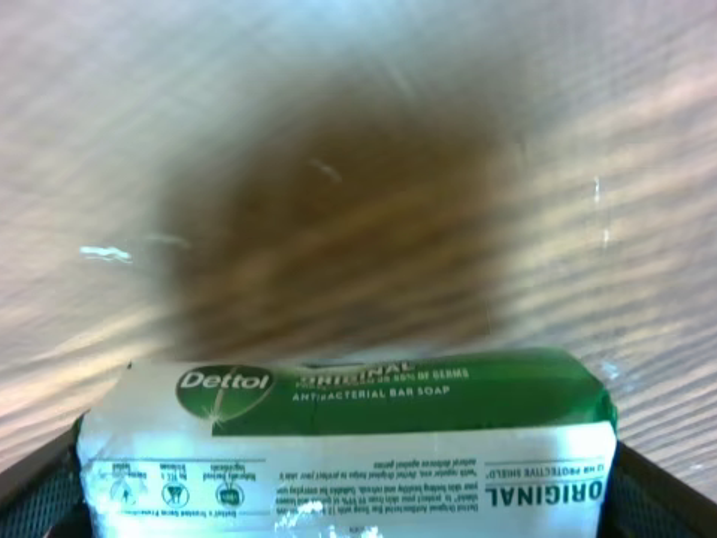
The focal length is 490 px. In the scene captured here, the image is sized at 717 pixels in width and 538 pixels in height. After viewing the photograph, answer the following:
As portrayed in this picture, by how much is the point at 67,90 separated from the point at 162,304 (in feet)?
0.187

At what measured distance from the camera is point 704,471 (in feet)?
0.489

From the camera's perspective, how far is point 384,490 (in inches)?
2.70

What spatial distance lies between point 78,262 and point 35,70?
0.047m

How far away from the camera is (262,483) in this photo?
0.224 feet

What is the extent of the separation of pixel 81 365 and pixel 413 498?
111 mm

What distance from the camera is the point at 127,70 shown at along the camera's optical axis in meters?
0.109

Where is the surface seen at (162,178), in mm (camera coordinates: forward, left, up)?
(117, 49, 22)

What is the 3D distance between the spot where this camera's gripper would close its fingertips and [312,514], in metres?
0.026

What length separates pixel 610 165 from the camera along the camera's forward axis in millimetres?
117

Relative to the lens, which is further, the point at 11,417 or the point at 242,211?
the point at 11,417

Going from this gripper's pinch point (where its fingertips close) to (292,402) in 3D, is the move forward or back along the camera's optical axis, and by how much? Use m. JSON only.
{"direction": "back", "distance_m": 0.024}

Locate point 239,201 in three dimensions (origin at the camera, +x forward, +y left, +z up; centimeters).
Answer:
(12.0, 3.0, 1.7)

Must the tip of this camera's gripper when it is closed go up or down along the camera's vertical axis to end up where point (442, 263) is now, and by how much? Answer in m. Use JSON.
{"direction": "up", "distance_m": 0.036}

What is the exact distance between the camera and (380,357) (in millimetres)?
135

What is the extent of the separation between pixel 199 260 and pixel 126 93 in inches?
1.71

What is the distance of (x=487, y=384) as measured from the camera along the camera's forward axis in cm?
7.3

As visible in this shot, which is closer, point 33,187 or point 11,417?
point 33,187

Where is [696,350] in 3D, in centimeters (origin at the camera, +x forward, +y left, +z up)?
(13.5, -9.2, -2.2)

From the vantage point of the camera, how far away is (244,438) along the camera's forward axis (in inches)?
2.68

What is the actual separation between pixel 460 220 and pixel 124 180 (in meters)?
0.084

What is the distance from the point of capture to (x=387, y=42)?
0.108m

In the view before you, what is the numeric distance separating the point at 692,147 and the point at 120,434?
0.438ft

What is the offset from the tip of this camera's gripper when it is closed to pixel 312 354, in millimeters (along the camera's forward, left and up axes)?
(40, 8, 11)

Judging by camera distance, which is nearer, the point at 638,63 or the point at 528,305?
the point at 638,63
